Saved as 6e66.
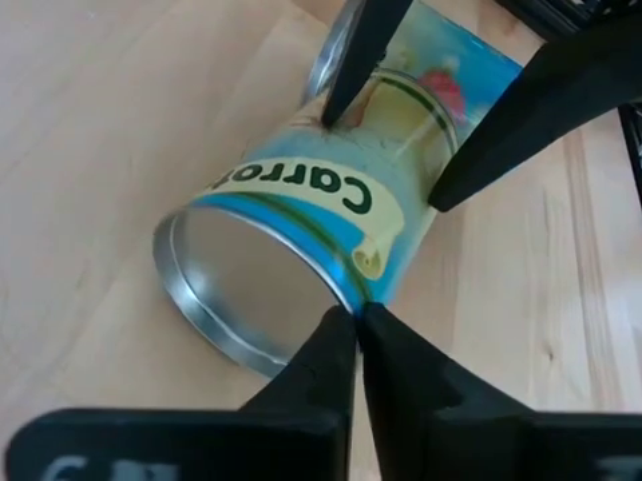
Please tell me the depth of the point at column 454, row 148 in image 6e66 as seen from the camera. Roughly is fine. 0.15 metres
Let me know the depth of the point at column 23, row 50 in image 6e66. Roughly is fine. 0.17 metres
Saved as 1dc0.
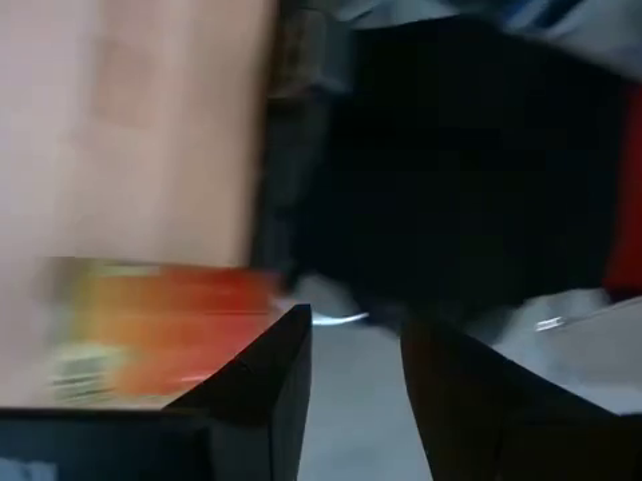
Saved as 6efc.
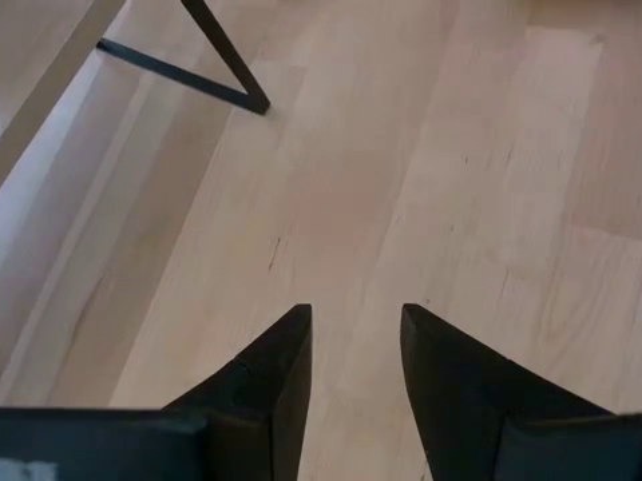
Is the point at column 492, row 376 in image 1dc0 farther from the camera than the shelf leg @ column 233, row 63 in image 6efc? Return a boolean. False
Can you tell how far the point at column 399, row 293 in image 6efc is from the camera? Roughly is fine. 0.26 metres
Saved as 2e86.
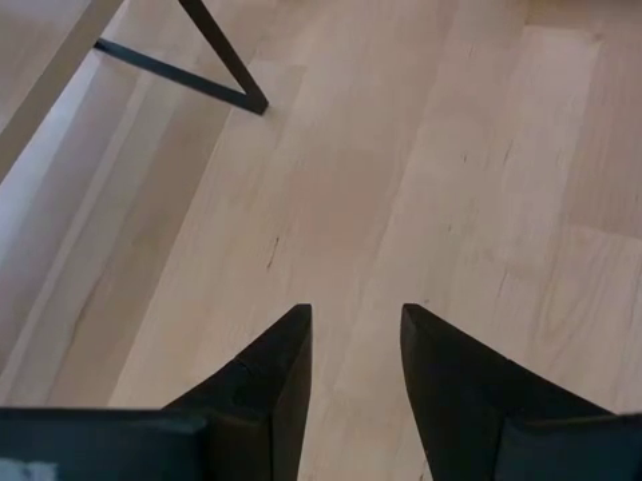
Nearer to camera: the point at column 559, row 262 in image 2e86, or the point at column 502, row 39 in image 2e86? The point at column 559, row 262 in image 2e86
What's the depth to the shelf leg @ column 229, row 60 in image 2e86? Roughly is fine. 0.26 metres
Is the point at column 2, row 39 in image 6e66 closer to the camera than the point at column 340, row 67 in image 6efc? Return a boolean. True
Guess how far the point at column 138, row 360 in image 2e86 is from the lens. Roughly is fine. 0.29 metres
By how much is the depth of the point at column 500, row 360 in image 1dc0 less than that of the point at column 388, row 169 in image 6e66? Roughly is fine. 0.05 metres
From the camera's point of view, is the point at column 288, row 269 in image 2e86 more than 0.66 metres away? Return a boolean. False
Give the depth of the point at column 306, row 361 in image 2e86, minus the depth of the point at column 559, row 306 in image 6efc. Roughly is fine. -0.15 metres
